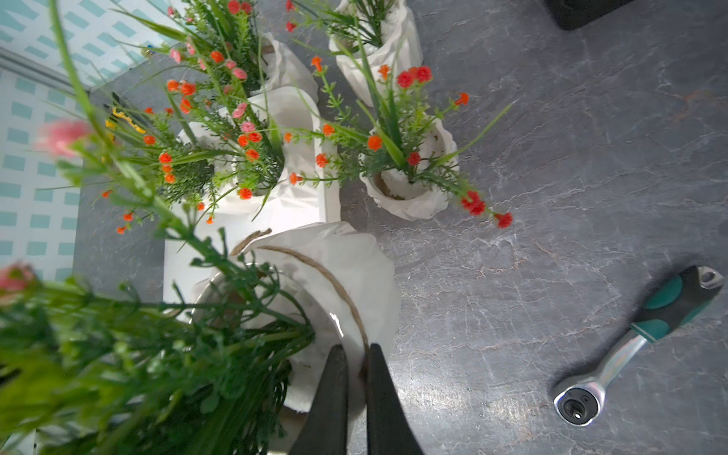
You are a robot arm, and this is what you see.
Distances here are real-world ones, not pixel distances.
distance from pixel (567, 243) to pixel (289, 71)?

34.2 cm

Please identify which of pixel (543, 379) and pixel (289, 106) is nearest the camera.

pixel (543, 379)

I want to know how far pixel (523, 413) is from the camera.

23.3 cm

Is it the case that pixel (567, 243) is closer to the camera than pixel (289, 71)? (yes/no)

yes

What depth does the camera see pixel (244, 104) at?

21.4 cm

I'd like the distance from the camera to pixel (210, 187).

27.9 cm

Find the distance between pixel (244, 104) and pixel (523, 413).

35.5 cm

